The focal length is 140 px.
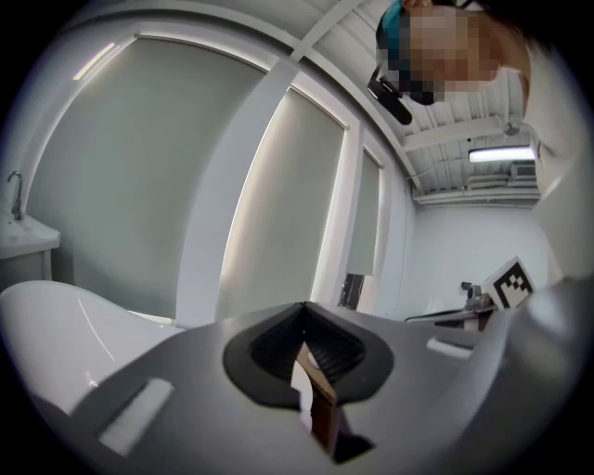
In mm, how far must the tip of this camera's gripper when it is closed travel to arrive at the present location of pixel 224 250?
677

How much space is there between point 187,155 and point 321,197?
103.9 cm

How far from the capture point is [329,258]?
1162mm

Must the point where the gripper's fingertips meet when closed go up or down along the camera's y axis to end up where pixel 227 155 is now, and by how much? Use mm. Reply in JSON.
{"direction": "up", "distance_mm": 480}

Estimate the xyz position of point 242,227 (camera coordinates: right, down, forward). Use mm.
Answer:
(-366, -48, 849)

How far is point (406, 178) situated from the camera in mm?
2053

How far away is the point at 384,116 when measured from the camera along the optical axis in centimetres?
125.1

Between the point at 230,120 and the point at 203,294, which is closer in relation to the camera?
the point at 203,294

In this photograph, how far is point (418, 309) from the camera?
1.99 meters

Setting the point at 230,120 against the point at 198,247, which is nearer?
the point at 198,247

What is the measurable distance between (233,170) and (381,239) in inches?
70.04

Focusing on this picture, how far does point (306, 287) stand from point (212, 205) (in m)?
0.94

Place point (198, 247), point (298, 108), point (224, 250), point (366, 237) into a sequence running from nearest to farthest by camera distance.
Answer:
point (198, 247)
point (224, 250)
point (298, 108)
point (366, 237)

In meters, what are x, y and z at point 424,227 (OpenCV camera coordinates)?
(2.510, -0.153, 2.265)

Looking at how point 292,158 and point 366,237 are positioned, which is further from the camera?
point 366,237

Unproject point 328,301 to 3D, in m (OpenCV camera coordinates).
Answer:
(0.226, 0.537, 1.062)

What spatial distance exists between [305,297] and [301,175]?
1.03 meters

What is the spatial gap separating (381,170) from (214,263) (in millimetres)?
2312

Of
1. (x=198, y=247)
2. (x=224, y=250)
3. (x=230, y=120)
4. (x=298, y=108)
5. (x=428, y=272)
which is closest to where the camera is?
(x=198, y=247)

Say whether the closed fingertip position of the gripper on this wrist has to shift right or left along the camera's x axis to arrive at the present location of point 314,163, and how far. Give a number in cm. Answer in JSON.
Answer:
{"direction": "right", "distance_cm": 11.3}

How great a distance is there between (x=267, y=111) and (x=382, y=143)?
162.1 centimetres

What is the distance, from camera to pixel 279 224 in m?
0.99

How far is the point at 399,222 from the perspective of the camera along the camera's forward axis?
1859 millimetres

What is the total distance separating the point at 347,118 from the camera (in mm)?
1218

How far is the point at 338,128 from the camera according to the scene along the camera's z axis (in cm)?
130.5

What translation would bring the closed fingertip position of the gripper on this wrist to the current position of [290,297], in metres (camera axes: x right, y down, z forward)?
(-0.090, 0.447, 0.955)

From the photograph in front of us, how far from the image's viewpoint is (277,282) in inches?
39.52
